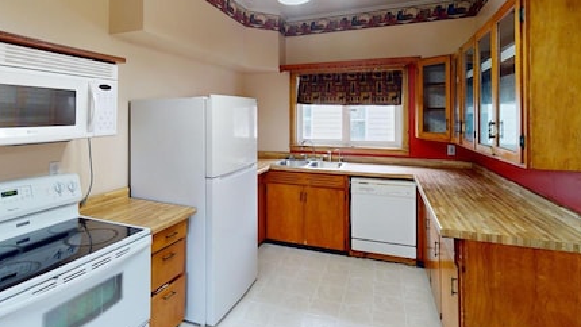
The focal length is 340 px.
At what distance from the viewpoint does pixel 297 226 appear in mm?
3724

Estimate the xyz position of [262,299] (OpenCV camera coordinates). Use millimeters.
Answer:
(-237, 1096, 2734)

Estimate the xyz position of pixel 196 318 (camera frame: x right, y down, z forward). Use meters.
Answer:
(-0.67, 1.09, 2.35)

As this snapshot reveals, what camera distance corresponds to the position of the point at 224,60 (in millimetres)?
3345

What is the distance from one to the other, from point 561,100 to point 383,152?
8.05 ft

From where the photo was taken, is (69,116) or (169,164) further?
(169,164)

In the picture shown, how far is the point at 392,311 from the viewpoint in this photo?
2631 mm

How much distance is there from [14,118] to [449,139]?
128 inches

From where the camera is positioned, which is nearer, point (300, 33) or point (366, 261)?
point (366, 261)

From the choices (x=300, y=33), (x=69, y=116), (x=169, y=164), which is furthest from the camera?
(x=300, y=33)

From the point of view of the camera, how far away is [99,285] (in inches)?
58.5

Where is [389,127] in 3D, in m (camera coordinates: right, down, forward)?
(1.14, -0.42, 4.03)

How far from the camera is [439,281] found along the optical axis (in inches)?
92.1

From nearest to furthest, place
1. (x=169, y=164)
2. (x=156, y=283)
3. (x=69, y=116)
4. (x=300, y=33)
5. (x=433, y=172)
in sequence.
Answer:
(x=69, y=116), (x=156, y=283), (x=169, y=164), (x=433, y=172), (x=300, y=33)

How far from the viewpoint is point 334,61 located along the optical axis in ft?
13.0

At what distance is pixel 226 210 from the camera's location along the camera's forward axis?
2440 mm

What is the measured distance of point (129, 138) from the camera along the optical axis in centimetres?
244

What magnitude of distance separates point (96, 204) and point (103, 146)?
398mm

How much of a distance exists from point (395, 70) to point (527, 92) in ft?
7.84

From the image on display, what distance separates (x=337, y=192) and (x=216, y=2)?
7.31ft

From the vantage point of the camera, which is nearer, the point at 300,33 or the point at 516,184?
the point at 516,184

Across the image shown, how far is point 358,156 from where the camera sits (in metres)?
4.10

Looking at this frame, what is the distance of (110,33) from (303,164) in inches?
96.4
